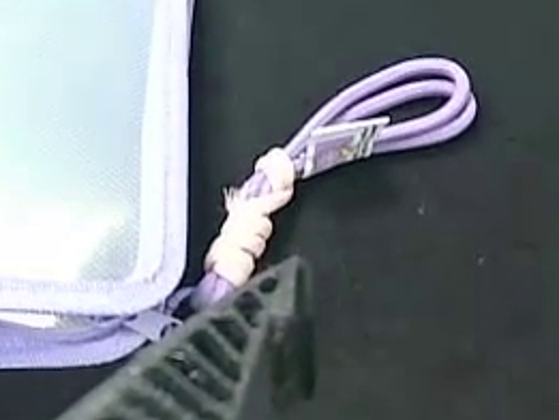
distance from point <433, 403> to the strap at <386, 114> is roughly 110 millimetres
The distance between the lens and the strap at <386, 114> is 360 millimetres.
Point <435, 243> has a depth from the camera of 330 millimetres.
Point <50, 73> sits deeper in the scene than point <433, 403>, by 51 millimetres.
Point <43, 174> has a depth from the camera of 336 millimetres.
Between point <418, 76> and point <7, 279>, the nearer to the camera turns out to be point <7, 279>.
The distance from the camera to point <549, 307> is 320 millimetres.
